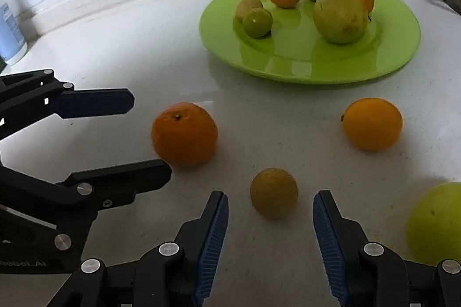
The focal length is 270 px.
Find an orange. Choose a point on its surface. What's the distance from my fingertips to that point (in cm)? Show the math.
Where the fingertips would meet: at (272, 199), depth ≈ 12.9 cm
Orange: at (184, 133), depth ≈ 15.0 cm
Ahead = object depth - fingertip depth = 15.0 - 12.9 = 2.1 cm
Right of the fingertips ≈ -5.0 cm
Down from the fingertips ≈ -3.2 cm
Total distance = sqrt(ahead^2 + right^2 + down^2) = sqrt(2.1^2 + (-5.0)^2 + (-3.2)^2) = 6.3 cm
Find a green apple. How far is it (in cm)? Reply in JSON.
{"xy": [453, 220], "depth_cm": 9.3}
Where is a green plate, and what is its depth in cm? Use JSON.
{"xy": [294, 55], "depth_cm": 22.8}
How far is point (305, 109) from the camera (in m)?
0.196
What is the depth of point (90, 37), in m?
0.313
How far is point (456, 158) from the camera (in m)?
0.158
